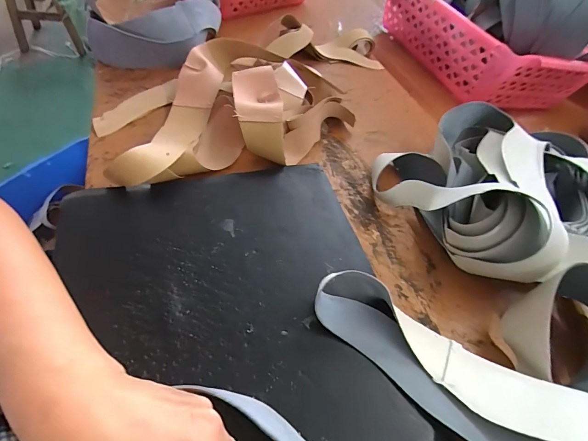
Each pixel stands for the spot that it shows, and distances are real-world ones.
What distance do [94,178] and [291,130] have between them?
26.6cm

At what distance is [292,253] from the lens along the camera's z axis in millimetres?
366

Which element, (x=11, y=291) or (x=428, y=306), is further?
(x=428, y=306)

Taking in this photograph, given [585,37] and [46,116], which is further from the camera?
[46,116]

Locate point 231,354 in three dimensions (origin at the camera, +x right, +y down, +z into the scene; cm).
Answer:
(-5.5, 11.9, 29.4)

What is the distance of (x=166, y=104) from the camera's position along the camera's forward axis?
0.511 m

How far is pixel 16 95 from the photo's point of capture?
148.8 centimetres

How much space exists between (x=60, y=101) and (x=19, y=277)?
1.662m

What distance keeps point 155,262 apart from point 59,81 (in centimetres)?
169.3

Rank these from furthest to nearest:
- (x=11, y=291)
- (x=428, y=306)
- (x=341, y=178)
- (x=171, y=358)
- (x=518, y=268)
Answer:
(x=341, y=178) → (x=428, y=306) → (x=518, y=268) → (x=171, y=358) → (x=11, y=291)

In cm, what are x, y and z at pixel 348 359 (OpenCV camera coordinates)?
(5.0, 12.6, 30.0)

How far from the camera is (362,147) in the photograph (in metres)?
0.522

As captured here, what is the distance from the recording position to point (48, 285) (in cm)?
23.5

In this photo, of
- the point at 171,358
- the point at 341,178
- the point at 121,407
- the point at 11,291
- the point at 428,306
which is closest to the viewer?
the point at 121,407

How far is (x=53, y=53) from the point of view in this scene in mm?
1607

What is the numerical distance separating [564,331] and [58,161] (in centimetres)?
134.2

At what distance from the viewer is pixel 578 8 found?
48.5 cm

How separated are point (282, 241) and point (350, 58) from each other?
46.4 cm

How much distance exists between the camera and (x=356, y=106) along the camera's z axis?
574 mm

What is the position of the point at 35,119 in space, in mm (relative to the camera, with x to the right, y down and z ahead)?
(-1151, -449, 1477)

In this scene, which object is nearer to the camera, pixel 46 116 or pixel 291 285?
pixel 291 285

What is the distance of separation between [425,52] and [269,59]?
0.317 m

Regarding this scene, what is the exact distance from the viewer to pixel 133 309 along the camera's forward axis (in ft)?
1.006
